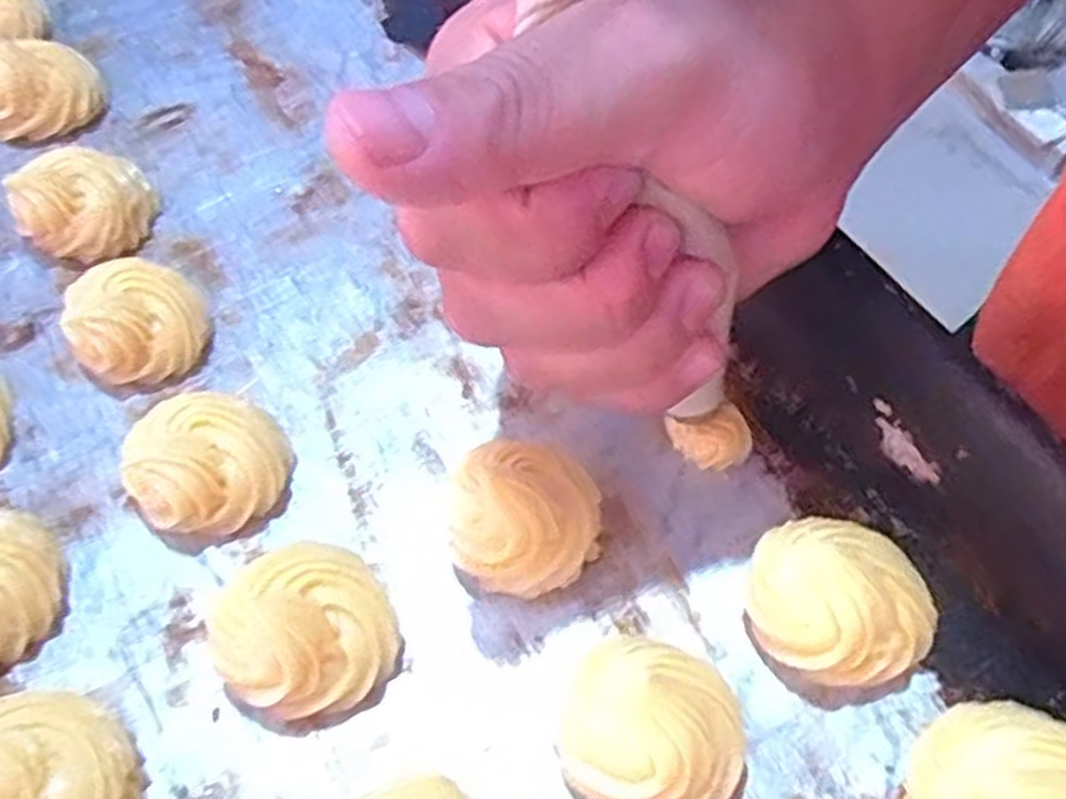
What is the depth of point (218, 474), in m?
0.23
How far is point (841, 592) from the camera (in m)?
0.20
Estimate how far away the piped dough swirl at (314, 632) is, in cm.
21.3
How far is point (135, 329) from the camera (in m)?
0.26
